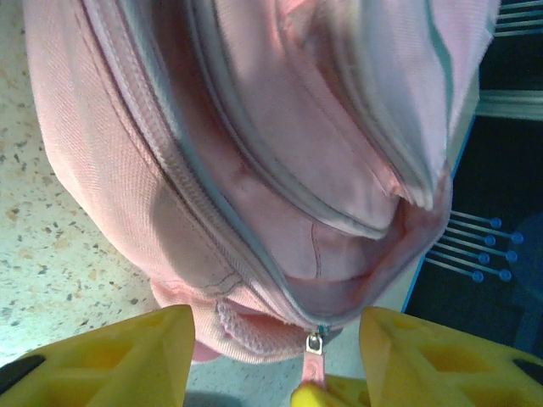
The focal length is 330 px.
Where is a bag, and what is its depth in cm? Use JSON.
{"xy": [251, 146], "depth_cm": 11.6}
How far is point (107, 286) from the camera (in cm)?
14.7
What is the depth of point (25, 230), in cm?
11.7
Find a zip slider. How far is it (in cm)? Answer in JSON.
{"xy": [314, 373], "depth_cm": 15.1}
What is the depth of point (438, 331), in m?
0.074
